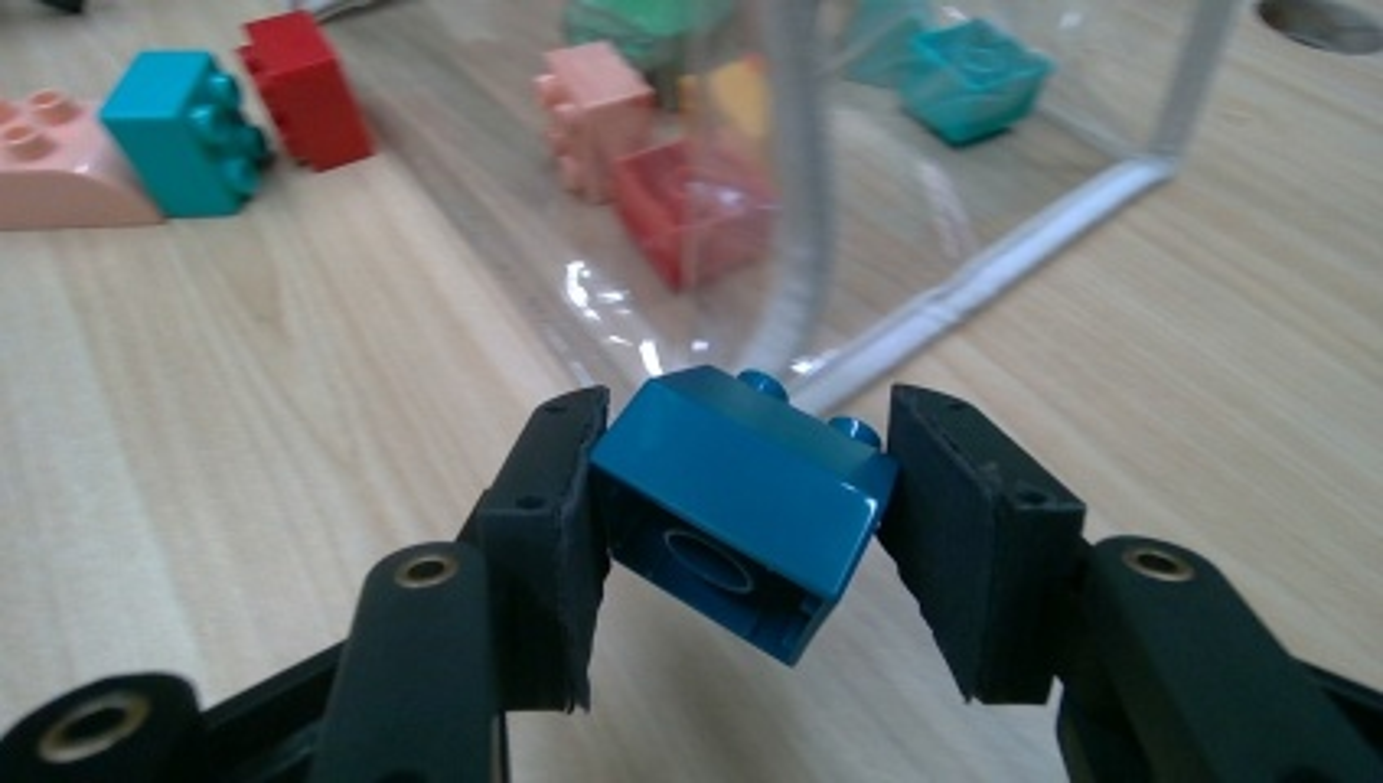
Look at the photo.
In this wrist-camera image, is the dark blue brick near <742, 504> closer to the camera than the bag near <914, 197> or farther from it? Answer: closer
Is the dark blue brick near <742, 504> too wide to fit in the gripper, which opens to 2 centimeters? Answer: yes
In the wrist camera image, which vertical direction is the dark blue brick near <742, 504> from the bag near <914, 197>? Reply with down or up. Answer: down
